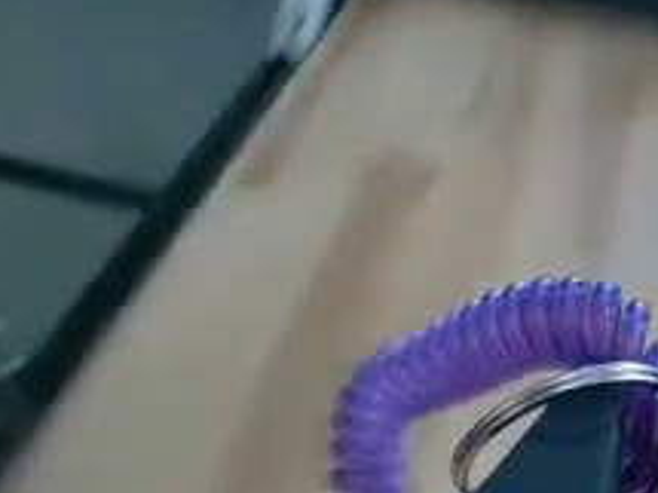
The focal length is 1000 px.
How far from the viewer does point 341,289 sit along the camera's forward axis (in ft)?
1.41

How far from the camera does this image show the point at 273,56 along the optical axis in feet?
1.87

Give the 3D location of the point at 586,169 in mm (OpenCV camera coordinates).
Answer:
(131, -39, 495)

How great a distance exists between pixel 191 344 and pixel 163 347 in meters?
0.01

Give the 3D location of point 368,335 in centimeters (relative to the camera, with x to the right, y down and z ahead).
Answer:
(1.8, 3.6, 41.0)

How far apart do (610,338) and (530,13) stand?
0.54 metres

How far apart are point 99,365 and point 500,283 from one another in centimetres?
16.3

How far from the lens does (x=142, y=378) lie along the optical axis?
397 mm

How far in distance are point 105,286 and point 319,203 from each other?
0.10 metres

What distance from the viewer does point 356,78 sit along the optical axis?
0.56 metres

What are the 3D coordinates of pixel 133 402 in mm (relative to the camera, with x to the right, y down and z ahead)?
(-68, 57, 388)

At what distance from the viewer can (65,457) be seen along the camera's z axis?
1.214 feet

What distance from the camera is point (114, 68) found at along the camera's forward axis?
56.3cm

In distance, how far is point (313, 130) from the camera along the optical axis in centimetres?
51.8

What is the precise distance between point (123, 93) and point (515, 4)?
0.25 m

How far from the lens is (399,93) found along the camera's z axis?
0.55 m

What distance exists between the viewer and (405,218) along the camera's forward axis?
0.47 m
